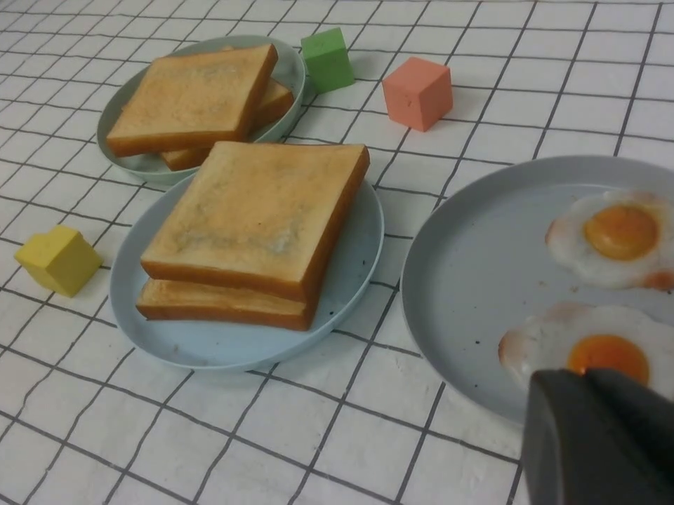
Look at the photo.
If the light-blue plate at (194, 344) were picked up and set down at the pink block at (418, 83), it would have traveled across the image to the right.
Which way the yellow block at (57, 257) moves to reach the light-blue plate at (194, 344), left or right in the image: right.
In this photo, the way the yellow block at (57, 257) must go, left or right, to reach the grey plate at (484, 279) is right.
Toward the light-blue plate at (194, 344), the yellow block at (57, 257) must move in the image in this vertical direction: down.
